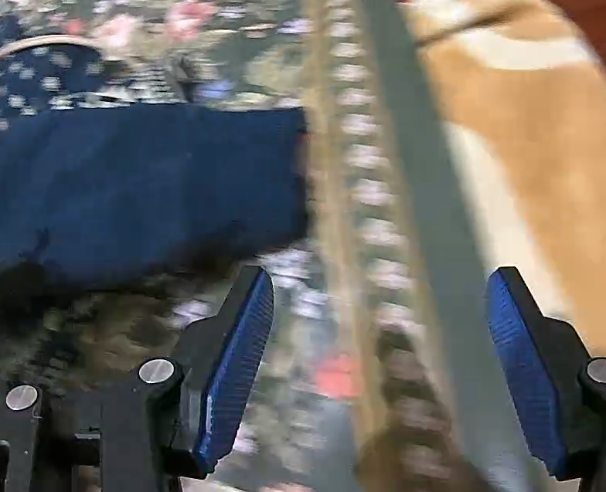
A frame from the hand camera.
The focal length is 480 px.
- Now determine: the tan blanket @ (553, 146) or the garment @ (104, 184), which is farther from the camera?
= garment
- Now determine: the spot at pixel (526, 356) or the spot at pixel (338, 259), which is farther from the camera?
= spot at pixel (338, 259)
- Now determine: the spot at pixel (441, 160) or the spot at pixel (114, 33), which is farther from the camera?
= spot at pixel (114, 33)
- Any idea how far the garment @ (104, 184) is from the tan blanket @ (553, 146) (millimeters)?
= 225
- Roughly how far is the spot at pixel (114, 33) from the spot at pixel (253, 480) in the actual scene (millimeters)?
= 336
